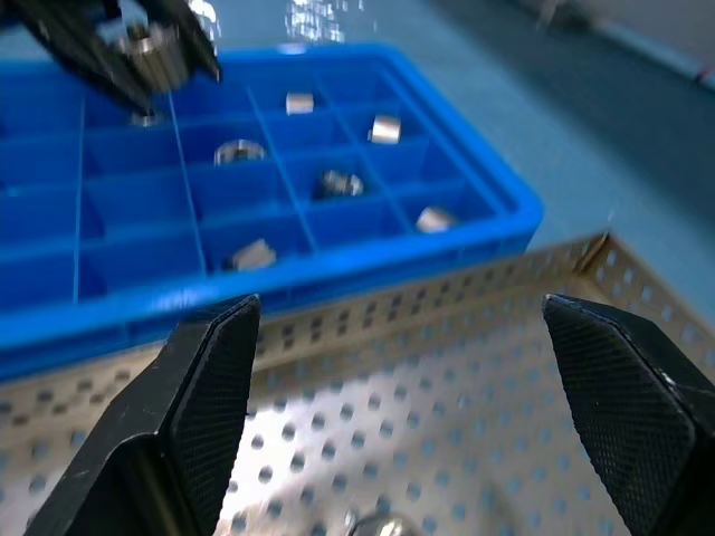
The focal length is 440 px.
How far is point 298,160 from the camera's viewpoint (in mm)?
282

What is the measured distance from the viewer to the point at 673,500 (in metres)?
0.06

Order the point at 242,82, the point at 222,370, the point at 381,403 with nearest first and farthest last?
the point at 222,370, the point at 381,403, the point at 242,82

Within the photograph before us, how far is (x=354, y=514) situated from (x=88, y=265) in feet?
0.56

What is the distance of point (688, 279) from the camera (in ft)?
0.98

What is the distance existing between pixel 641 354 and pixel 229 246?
0.690 feet

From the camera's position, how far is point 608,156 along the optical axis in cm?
39.8

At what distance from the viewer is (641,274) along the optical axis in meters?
0.26

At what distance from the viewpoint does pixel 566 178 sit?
1.208 feet

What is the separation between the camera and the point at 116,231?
26.1cm

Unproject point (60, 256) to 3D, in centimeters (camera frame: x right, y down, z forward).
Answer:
(-14.1, -0.5, 21.1)

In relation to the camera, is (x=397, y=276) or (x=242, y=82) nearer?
(x=397, y=276)

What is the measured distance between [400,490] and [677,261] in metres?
0.26

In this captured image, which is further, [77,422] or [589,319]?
[77,422]

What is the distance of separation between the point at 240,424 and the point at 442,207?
0.748 feet

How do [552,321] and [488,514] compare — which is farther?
[488,514]

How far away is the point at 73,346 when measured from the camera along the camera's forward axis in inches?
6.76

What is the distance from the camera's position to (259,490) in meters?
0.19

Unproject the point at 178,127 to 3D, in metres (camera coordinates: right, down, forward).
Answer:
(-0.113, -0.091, 0.284)

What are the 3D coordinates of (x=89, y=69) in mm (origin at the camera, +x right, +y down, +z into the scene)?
(-120, -91, 199)

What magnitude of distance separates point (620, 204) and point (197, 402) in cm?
38.0

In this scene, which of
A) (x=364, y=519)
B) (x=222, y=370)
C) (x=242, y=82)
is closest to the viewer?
(x=222, y=370)

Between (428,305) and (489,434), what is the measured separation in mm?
74
